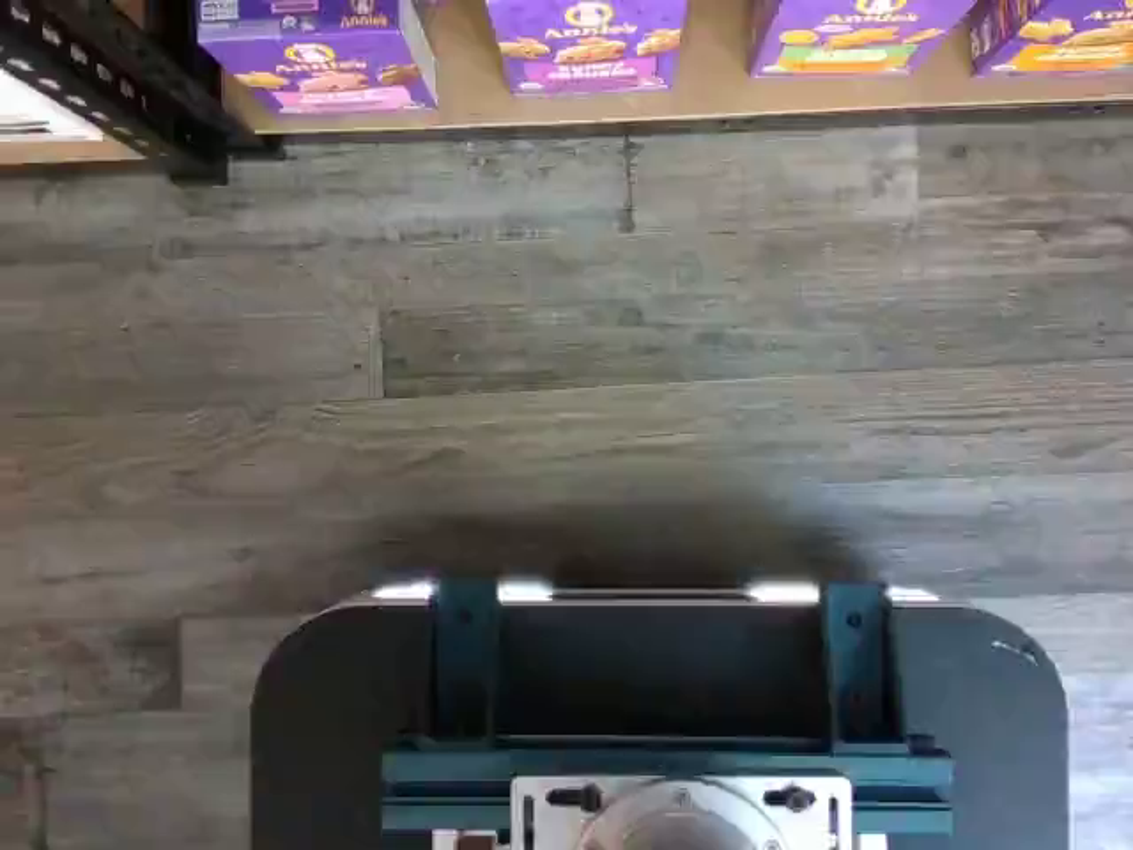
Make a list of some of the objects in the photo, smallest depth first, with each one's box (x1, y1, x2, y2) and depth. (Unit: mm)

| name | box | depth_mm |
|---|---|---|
| black metal shelf frame | [0, 0, 273, 181] | 748 |
| purple snack box | [197, 0, 435, 115] | 764 |
| purple snack box | [487, 0, 687, 96] | 809 |
| wooden shelf | [227, 0, 1133, 135] | 924 |

